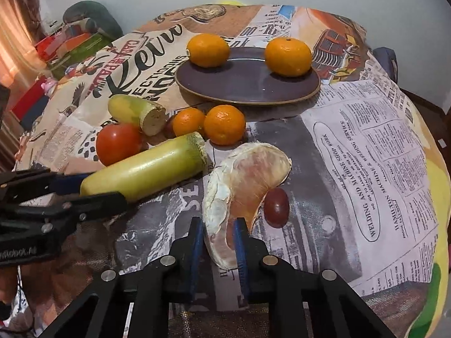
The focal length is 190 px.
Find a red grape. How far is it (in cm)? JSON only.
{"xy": [276, 208], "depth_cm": 13.2}
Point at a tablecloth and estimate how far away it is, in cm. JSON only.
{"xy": [377, 158], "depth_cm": 14.6}
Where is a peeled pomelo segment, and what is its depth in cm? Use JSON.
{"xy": [243, 185], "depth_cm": 12.5}
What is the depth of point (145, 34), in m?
0.403
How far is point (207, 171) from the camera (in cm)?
16.2
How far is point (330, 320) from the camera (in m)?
0.041
